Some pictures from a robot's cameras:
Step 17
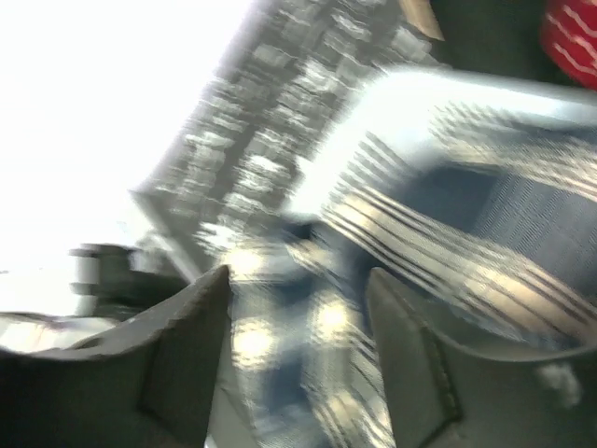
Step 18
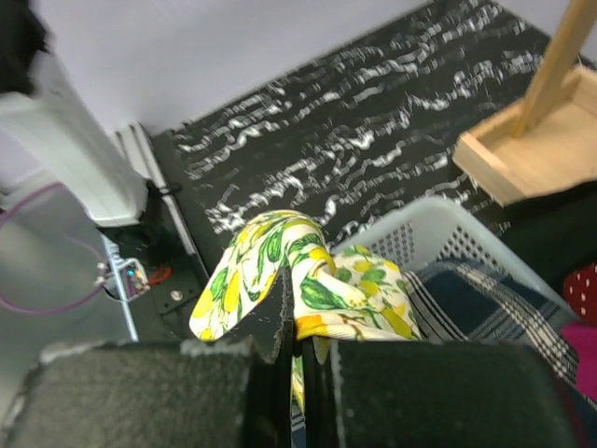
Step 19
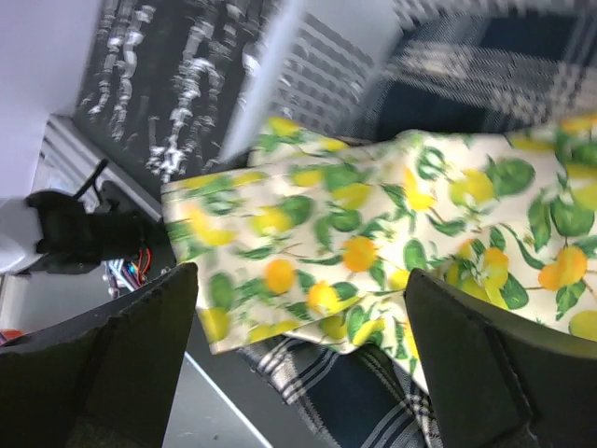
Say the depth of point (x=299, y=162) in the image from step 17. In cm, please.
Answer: 46.8
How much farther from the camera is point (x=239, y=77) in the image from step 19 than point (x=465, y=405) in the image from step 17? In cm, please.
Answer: 33.1
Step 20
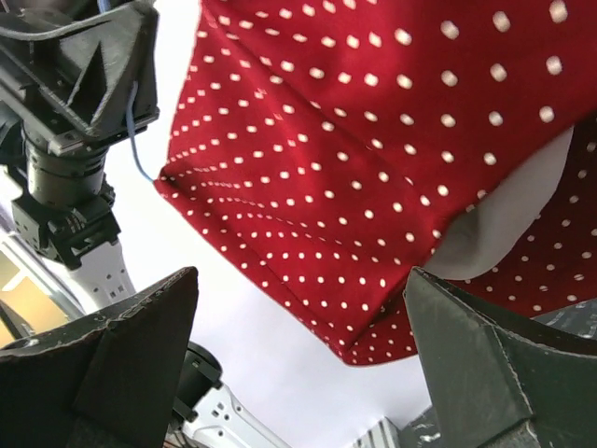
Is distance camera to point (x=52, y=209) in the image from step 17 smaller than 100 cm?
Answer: yes
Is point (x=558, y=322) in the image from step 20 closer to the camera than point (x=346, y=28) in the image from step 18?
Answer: yes
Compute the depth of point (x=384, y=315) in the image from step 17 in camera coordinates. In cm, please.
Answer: 12.8
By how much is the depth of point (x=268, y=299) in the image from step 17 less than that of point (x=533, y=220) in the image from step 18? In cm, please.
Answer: 9.7
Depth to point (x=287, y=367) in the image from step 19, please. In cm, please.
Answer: 23.1
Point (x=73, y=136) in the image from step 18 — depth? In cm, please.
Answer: 32.0
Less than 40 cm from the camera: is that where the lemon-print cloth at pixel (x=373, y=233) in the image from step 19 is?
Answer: yes
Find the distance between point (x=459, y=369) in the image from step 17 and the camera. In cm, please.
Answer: 6.7
